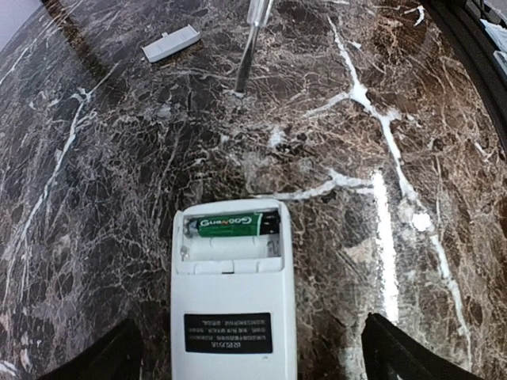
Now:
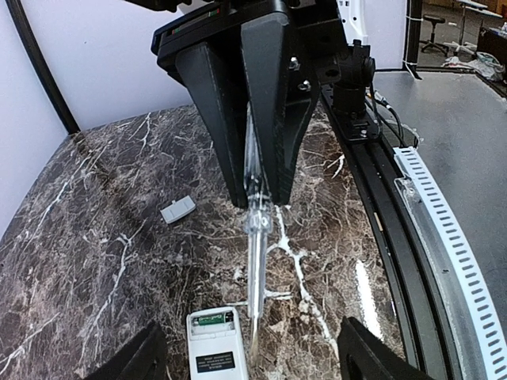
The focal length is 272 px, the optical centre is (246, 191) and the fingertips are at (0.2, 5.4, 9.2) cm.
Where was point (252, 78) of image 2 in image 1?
out of view
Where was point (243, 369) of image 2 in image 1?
[290, 353]
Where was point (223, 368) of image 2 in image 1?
[245, 351]
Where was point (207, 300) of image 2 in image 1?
[215, 187]
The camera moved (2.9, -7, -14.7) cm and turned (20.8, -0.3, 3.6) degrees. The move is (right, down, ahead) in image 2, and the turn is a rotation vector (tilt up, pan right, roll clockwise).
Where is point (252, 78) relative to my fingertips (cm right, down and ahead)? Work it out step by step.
Same point in image 1: out of view, so can't triangulate
Depth ≈ 10.4 cm
Right of the camera ≈ 0.2 cm
Down from the camera ≈ -4.6 cm
From the fingertips = (right, down, depth) - fingertips = (0.2, -4.6, 10.4) - (0.2, 5.4, 9.2) = (0.0, -10.0, 1.2) cm
If I closed now, would that point be between the fingertips? no
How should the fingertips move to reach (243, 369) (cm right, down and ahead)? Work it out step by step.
Same point in image 1: (290, 353)
Lens distortion: too large to triangulate
Depth ≈ 21.3 cm
Right of the camera ≈ -0.3 cm
Down from the camera ≈ 16.3 cm
From the fingertips = (right, down, depth) - fingertips = (-0.3, 16.3, 21.3) - (0.2, 5.4, 9.2) = (-0.5, 10.9, 12.1) cm
If I closed now, would that point be between the fingertips? no
